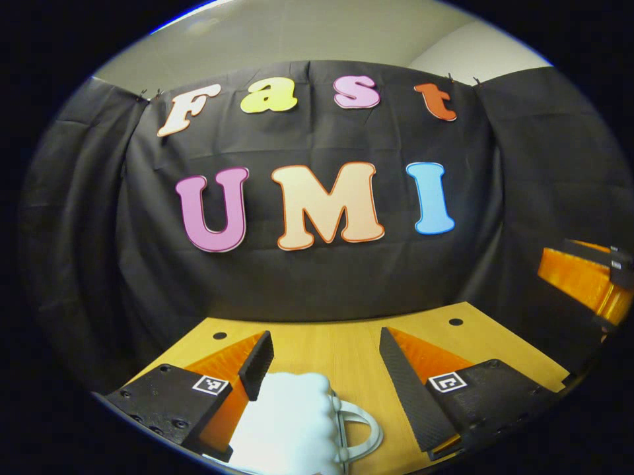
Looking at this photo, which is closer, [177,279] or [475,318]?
[475,318]

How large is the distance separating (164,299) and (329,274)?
2.336 feet

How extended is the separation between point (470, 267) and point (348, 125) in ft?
2.457

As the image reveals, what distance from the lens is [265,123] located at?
61.8 centimetres

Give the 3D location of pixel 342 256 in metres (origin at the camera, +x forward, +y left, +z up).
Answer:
(0.658, -0.080, -0.067)

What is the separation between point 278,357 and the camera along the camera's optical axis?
479 millimetres

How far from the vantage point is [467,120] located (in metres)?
0.589

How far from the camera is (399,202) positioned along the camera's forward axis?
641 millimetres

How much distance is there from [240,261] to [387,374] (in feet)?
1.880

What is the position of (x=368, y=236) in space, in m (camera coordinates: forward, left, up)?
(0.650, -0.161, 0.004)

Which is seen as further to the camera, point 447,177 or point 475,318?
point 447,177

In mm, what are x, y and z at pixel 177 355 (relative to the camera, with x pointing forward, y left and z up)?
(433, 423, -394)

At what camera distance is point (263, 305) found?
0.689 m

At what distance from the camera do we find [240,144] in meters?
0.627

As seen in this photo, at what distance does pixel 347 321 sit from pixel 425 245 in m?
0.402

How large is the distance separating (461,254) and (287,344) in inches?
27.36

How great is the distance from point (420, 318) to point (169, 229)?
0.971 m

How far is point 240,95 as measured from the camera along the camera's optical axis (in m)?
0.604

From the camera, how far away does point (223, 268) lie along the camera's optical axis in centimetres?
66.9

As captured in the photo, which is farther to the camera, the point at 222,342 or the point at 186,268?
the point at 186,268

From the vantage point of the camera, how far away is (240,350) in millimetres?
102
